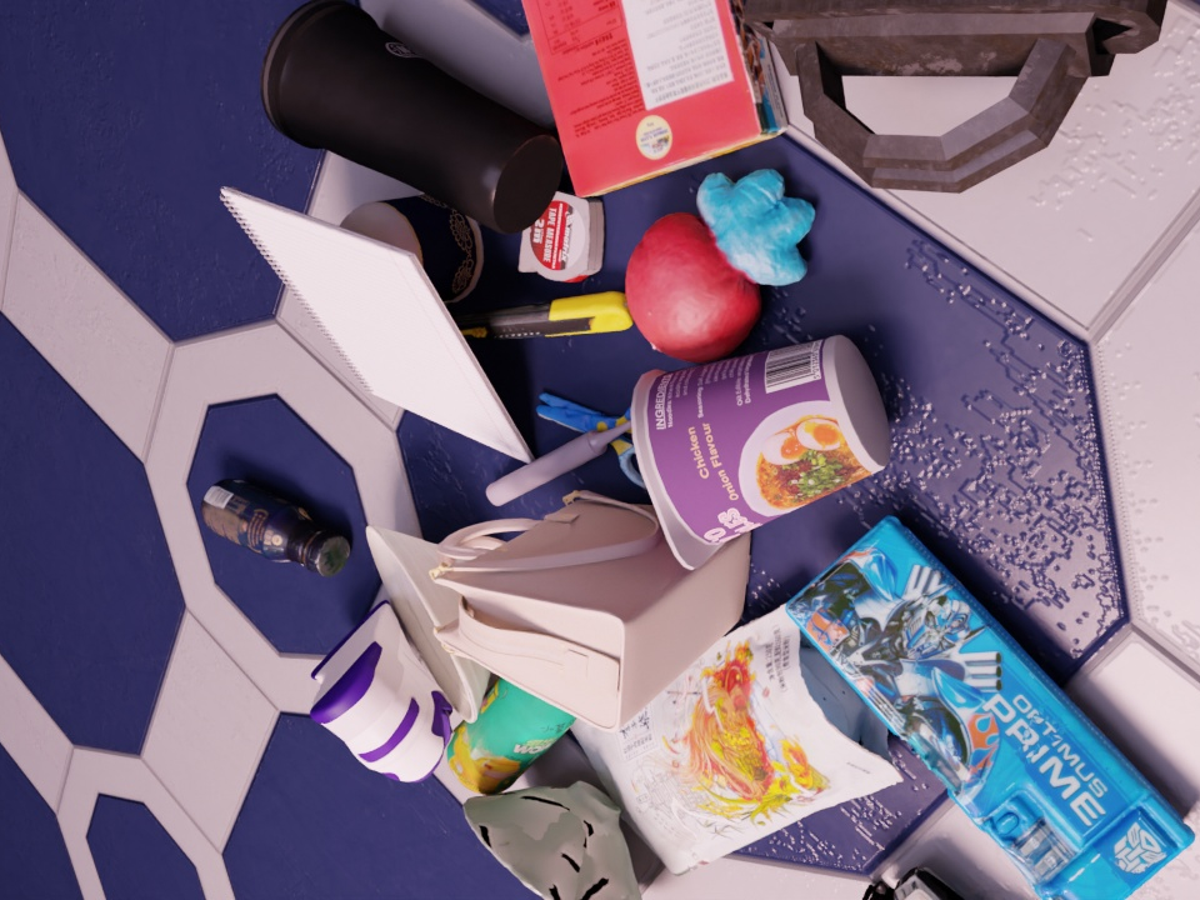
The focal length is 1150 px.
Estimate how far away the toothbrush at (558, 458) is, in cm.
83.7
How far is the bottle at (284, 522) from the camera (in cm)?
105.8
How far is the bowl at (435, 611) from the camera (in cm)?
91.8
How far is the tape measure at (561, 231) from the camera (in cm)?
79.6
